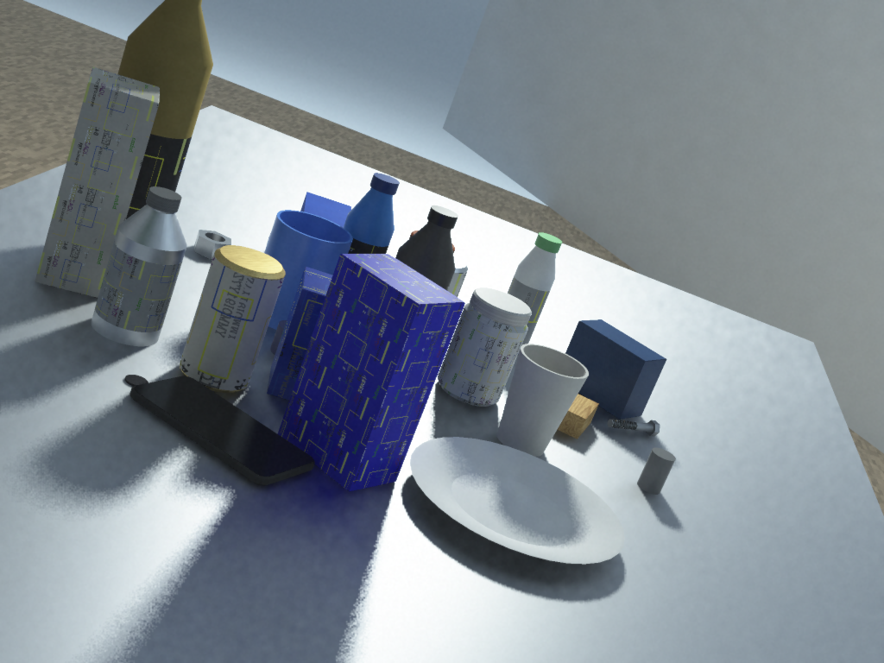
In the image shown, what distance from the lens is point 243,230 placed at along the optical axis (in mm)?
1652

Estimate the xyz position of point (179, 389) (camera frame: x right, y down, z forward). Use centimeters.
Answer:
(-23.1, 5.1, 115.5)

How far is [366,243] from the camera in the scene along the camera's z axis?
4.666 ft

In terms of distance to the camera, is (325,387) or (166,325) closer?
(325,387)

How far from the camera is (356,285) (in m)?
1.09

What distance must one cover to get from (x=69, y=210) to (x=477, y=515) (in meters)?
0.49

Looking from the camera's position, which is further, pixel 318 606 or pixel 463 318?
pixel 463 318

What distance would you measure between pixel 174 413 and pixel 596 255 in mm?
4319

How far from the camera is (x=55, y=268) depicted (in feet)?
4.19

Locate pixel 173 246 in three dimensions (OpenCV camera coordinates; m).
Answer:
(-0.245, -0.078, 1.202)

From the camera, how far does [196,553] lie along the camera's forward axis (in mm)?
942

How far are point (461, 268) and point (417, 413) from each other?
33.8 centimetres

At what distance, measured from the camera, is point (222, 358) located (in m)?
1.18

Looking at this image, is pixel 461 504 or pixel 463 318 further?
pixel 463 318

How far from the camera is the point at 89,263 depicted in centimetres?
128.1

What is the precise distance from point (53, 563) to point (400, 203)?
4.068ft

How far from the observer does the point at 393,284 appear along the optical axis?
3.531 ft

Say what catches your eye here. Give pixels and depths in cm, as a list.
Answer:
- block (615, 368): 150.3 cm
- cylinder (656, 470): 132.9 cm
